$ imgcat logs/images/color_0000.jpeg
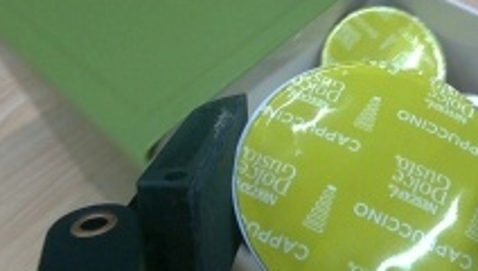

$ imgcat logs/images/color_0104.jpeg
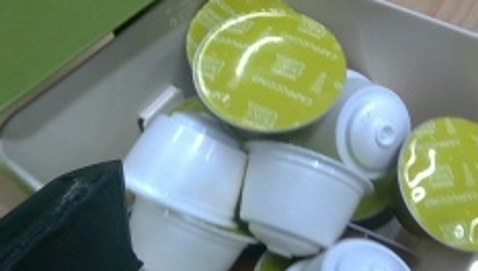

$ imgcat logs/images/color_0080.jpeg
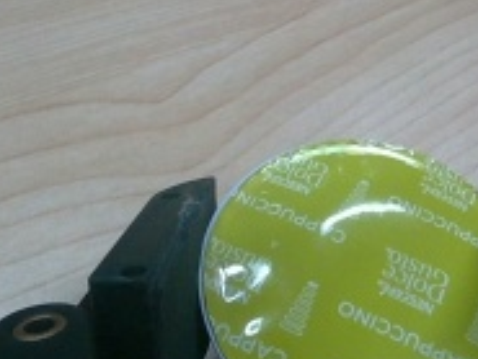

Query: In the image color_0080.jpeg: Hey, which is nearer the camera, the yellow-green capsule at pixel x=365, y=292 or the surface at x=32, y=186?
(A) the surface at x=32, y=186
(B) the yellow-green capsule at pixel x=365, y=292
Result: (B)
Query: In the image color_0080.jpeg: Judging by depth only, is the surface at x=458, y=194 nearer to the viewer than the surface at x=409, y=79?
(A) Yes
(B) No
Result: (A)
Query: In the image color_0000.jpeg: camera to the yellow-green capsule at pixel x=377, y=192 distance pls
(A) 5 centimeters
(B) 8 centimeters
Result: (B)
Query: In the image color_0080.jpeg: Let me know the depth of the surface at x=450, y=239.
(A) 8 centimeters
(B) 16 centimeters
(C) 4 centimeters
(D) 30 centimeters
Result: (A)
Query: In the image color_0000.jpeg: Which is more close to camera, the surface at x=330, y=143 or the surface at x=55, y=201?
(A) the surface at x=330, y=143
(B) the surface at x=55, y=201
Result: (A)
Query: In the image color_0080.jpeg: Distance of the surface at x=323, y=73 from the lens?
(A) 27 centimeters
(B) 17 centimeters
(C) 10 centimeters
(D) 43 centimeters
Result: (B)
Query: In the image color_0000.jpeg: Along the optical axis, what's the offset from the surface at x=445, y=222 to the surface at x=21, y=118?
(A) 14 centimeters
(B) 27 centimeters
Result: (B)
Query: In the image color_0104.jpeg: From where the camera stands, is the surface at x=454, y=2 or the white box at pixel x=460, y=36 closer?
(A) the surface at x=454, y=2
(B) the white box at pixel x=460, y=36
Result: (B)
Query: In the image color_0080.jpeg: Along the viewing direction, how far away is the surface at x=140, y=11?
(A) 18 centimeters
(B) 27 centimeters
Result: (A)
